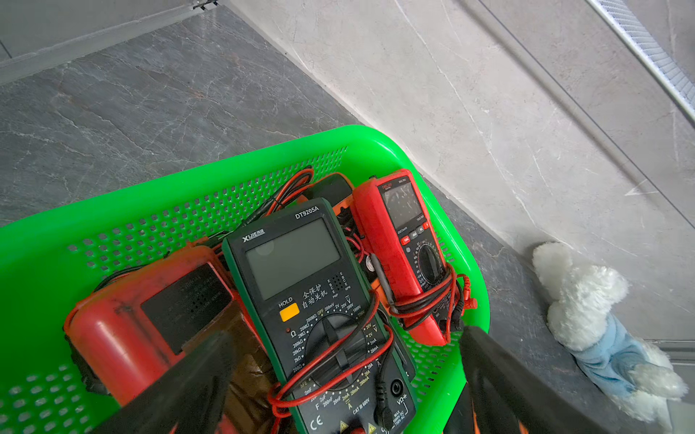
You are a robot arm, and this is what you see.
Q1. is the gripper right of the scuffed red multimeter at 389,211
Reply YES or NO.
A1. NO

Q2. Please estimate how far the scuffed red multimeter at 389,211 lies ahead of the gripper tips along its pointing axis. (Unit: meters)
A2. about 0.16 meters

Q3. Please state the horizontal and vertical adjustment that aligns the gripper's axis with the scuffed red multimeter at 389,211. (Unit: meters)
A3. right: 0.04 meters, down: 0.03 meters

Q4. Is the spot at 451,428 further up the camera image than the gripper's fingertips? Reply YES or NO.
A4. NO

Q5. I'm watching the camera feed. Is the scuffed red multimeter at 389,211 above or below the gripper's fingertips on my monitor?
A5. above

